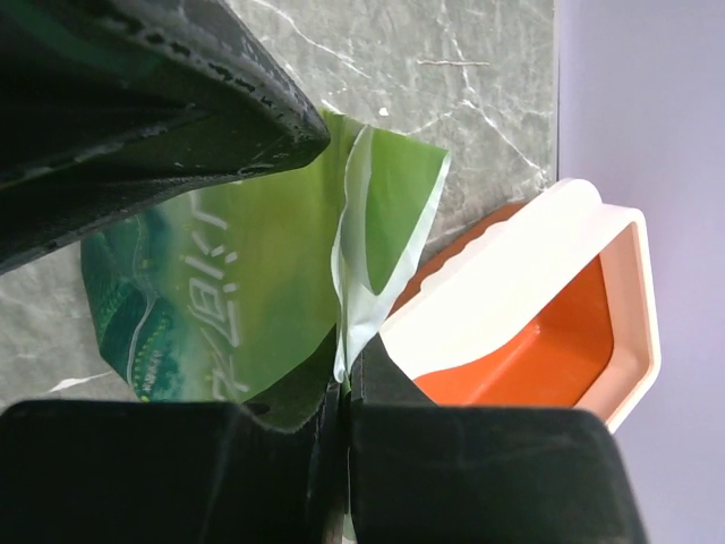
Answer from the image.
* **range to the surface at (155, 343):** 23.4 cm
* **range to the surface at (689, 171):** 49.4 cm
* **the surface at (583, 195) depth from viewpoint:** 45.8 cm
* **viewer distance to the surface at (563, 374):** 58.5 cm
